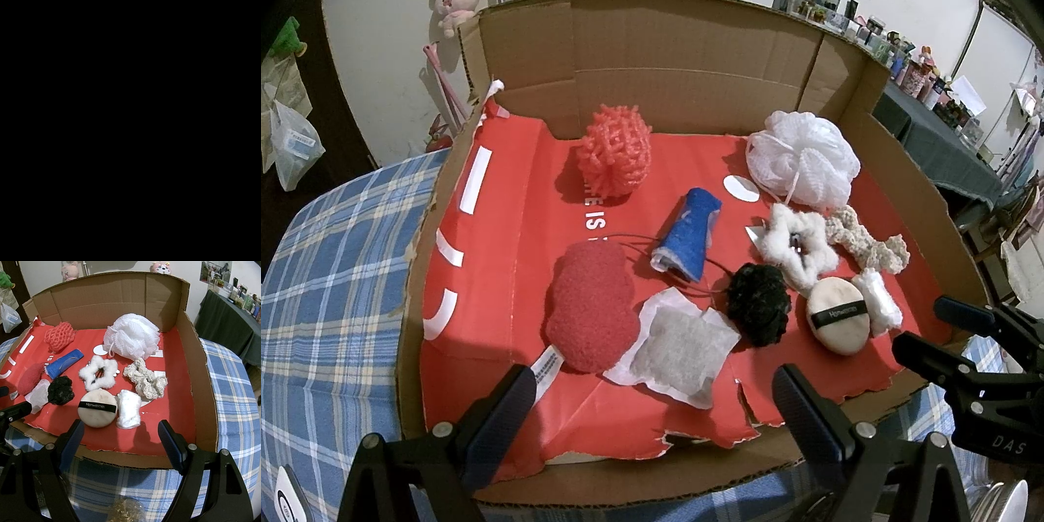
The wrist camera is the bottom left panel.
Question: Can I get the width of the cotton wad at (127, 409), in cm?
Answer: Maybe 2.6 centimeters.

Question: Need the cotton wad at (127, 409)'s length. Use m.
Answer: About 0.048 meters.

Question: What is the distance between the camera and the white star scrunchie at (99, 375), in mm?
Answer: Estimated at 194 millimeters.

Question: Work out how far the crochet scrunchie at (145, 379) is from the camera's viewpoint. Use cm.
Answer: It's roughly 15.6 centimeters from the lens.

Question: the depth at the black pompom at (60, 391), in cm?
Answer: Somewhere near 16.2 centimeters.

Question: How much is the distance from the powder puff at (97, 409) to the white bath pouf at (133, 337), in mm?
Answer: My estimate is 116 millimeters.

